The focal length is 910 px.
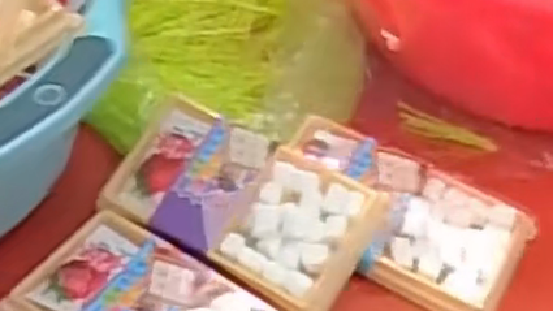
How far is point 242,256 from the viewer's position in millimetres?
443

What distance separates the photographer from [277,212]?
0.448 meters

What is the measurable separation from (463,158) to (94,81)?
0.225m

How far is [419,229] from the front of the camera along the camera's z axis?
46.2cm

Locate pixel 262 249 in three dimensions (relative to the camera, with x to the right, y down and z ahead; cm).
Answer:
(-0.7, 4.6, 44.4)

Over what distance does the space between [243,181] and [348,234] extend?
0.059 metres

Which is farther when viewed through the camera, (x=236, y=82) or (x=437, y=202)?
(x=236, y=82)

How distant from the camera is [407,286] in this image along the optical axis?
1.450 ft

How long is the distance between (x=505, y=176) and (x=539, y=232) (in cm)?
4.1

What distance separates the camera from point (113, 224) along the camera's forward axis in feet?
1.497

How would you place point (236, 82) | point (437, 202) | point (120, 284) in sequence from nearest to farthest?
point (120, 284) < point (437, 202) < point (236, 82)

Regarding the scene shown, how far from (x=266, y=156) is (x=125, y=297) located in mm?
99

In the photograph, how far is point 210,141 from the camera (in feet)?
1.538

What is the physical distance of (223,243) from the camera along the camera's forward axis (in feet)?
1.465

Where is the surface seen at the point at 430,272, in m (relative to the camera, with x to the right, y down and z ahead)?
(0.075, 0.057, 0.447)

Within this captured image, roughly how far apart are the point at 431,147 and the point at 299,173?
0.346 ft

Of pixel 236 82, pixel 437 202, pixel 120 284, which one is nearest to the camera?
pixel 120 284

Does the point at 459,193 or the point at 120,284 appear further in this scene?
the point at 459,193

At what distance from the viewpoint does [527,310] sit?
1.475 feet

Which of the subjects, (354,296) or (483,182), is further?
(483,182)

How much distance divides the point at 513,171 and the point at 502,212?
50 millimetres

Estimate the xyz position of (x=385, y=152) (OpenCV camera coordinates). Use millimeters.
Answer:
(57, -1, 483)

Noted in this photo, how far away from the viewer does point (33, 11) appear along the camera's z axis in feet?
1.353
